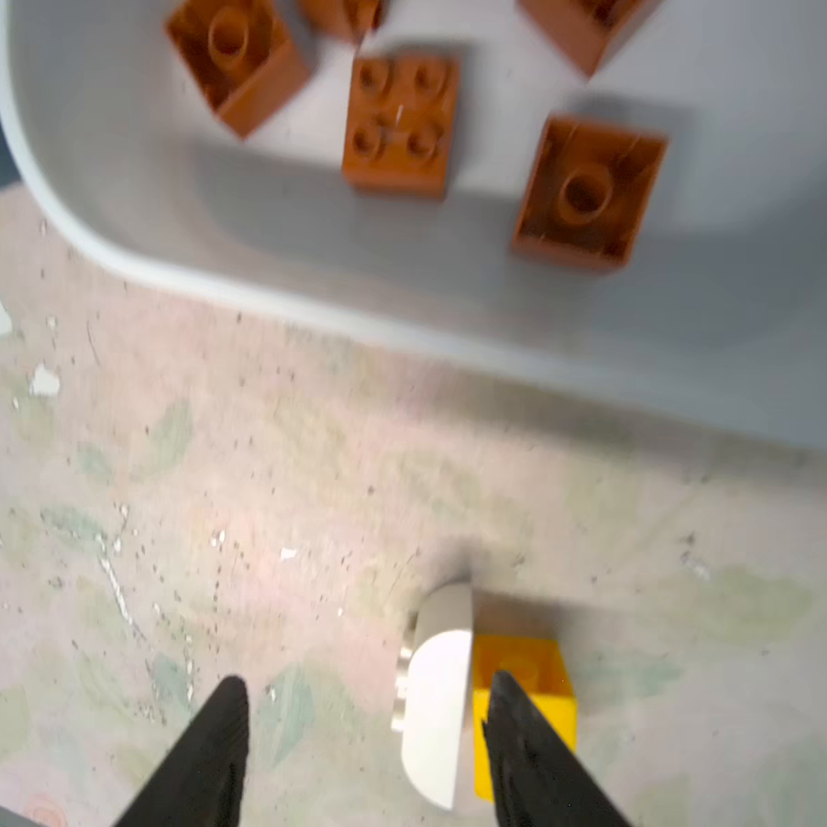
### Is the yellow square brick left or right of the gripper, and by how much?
right by 6.2 cm

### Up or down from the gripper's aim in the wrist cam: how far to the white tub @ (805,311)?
up by 5.5 cm

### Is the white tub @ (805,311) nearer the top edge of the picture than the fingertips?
yes

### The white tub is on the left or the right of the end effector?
right

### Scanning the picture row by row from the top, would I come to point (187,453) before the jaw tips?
yes

